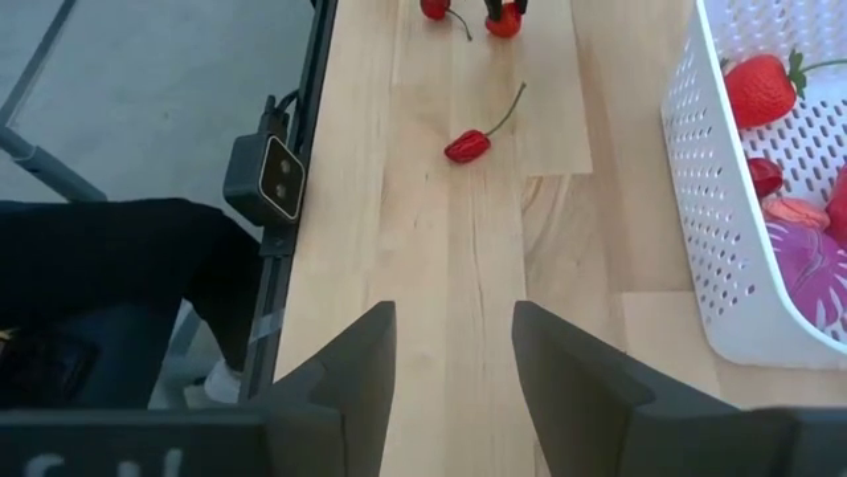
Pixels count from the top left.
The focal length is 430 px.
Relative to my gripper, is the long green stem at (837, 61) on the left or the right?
right

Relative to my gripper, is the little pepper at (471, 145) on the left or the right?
right

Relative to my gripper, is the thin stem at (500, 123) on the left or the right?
right

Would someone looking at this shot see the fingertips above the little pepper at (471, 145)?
no

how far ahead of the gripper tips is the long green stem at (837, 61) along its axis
about 17.3 cm

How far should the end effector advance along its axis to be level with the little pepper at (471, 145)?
about 19.3 cm

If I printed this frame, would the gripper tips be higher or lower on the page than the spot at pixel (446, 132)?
lower

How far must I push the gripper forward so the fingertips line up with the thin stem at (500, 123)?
about 21.0 cm

